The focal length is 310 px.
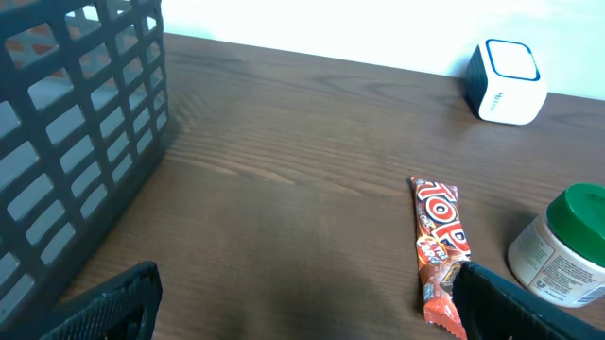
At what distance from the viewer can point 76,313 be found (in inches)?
2.52

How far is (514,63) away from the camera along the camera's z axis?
45.2 cm

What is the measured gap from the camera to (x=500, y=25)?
50.6 centimetres

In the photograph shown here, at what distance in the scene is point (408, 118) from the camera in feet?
1.457

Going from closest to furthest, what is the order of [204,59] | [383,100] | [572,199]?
1. [572,199]
2. [383,100]
3. [204,59]

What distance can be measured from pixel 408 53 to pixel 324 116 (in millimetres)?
249

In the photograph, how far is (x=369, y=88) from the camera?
1.645 feet

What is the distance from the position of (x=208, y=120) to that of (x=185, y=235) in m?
0.176

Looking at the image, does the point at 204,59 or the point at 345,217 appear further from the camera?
the point at 204,59

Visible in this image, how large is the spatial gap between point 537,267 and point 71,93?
1.141 ft

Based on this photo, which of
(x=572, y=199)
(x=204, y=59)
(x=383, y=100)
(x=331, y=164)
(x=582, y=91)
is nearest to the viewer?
(x=572, y=199)

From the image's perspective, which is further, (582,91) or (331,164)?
(582,91)

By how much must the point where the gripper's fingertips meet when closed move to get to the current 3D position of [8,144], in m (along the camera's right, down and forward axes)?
(-0.134, -0.046, 0.043)

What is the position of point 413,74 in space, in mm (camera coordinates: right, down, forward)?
(199, -177, 560)

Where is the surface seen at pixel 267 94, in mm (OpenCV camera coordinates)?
(-55, -112, 455)

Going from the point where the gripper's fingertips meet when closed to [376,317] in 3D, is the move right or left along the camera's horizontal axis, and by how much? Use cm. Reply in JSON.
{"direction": "right", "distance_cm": 5.5}

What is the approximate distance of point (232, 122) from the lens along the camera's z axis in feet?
1.296

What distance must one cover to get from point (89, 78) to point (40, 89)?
2.8 centimetres

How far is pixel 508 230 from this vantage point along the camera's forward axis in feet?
1.005

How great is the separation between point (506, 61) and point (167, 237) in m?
0.509

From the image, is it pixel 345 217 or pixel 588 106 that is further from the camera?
pixel 588 106

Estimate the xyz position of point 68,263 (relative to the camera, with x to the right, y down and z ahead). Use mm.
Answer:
(-163, 64, 209)

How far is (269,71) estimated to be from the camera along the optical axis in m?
0.509

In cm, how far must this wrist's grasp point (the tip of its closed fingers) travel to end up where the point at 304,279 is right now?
16.1

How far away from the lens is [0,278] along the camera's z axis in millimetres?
153

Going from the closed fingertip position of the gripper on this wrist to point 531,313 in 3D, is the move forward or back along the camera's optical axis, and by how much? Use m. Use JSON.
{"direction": "back", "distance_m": 0.032}

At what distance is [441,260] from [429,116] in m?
0.262
